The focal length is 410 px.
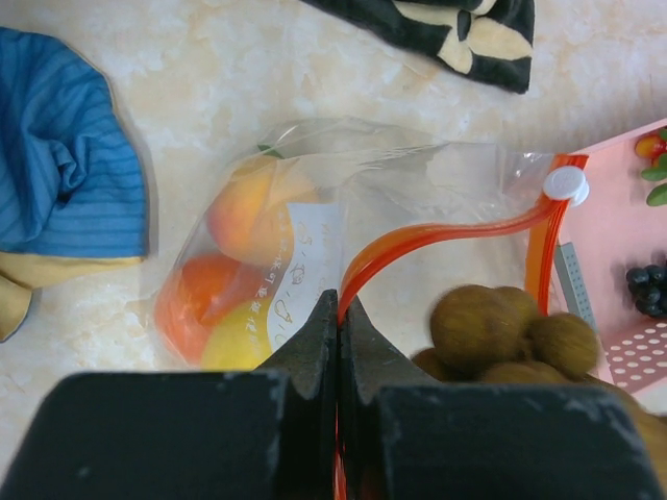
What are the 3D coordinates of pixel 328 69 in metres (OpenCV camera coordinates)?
(-0.009, -0.160, 0.357)

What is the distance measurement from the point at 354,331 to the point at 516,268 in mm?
340

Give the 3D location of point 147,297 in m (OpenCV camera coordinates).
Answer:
(-0.156, 0.038, 0.330)

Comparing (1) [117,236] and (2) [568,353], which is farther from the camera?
(1) [117,236]

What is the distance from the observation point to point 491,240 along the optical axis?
1.287 feet

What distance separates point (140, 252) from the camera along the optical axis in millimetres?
309

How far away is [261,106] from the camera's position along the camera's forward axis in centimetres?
34.6

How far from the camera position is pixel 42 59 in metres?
0.295

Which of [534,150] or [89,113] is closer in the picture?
[89,113]

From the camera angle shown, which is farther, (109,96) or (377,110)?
(377,110)

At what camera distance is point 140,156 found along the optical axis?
0.327 meters

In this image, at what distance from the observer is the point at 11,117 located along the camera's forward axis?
280 mm

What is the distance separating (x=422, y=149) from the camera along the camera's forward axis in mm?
390

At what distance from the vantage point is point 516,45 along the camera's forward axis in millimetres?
385

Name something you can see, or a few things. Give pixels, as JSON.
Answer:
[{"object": "orange-red zipper", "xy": [438, 231]}, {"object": "clear zip-top bag", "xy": [314, 198]}]

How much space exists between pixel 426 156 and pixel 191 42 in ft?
0.755

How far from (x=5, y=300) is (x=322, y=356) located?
0.312 metres

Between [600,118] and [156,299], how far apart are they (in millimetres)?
464
